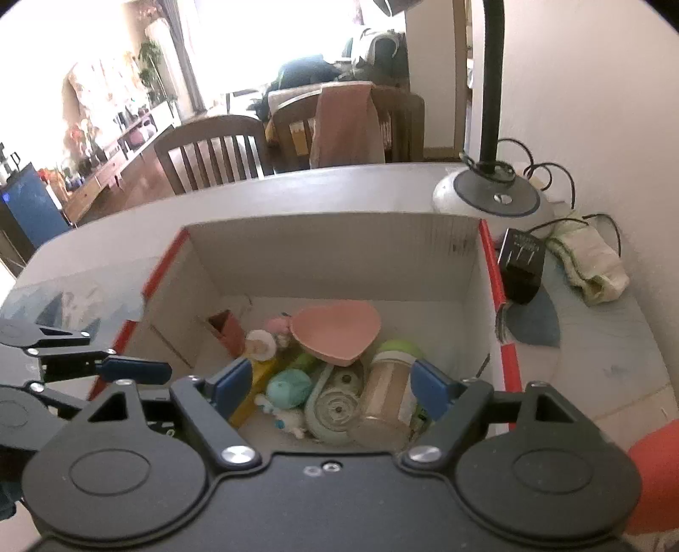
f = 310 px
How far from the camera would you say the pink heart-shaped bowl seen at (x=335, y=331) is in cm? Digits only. 25.6
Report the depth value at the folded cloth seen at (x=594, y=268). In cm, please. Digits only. 28.6
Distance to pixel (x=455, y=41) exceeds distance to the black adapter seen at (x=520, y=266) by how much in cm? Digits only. 104.3
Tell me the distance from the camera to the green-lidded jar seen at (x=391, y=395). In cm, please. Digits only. 21.1
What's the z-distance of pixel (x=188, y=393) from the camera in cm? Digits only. 7.9
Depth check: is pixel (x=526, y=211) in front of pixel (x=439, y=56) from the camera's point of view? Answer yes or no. yes
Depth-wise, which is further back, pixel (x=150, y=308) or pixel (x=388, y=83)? pixel (x=388, y=83)
